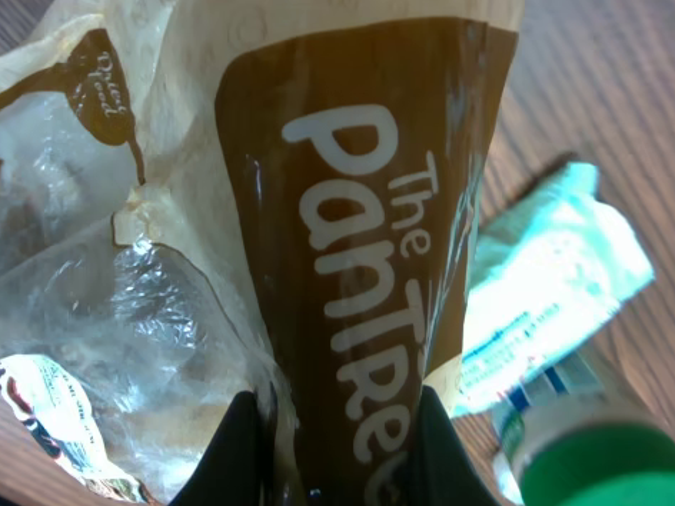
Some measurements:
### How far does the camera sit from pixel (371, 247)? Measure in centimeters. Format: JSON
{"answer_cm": 6.2}

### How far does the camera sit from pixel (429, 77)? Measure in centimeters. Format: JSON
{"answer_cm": 6.2}

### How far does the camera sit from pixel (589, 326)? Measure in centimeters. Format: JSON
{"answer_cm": 21.0}

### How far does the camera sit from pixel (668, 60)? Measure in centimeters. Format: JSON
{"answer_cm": 17.7}

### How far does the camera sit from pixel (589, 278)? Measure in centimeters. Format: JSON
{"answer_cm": 19.9}

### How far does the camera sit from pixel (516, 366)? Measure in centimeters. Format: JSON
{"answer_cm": 21.1}

